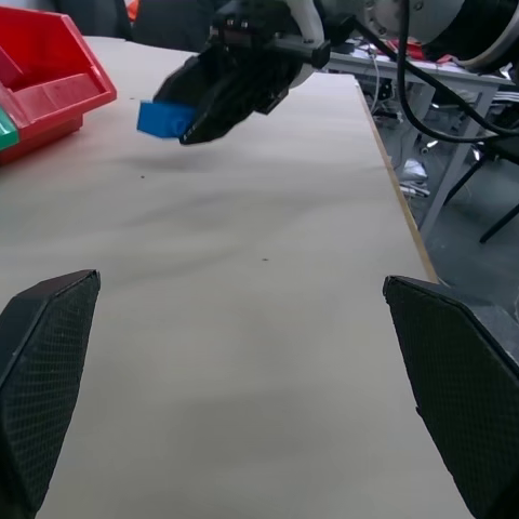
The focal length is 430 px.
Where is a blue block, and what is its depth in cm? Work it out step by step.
Position in the image: (162, 119)
Endpoints: (138, 117), (189, 123)
Size in the image = sqrt((189 - 138)^2 + (123 - 117)^2) = 51 px
True size: about 3.4 cm
Depth = focal length * true size / size in the image = 430 * 3.4 / 51 = 28.7 cm
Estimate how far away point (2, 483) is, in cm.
6.1
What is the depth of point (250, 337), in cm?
16.0
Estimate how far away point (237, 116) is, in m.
0.271
